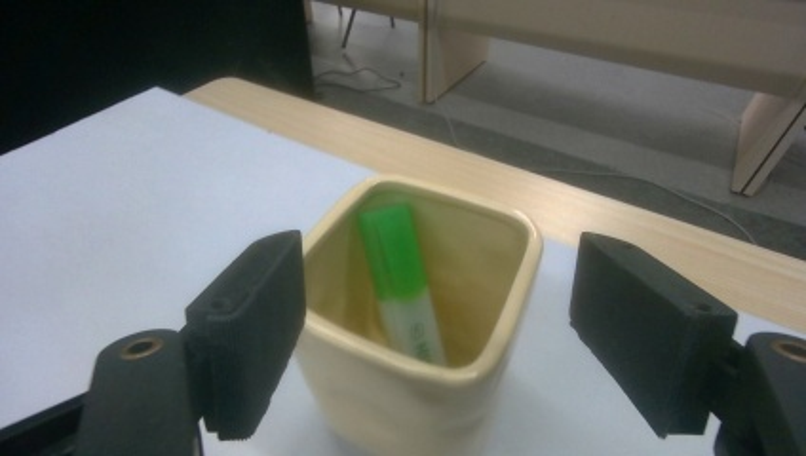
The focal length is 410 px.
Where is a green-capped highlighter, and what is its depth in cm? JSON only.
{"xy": [386, 223], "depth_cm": 17.5}
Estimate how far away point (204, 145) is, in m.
0.405
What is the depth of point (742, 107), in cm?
181.0
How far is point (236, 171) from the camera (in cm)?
37.4
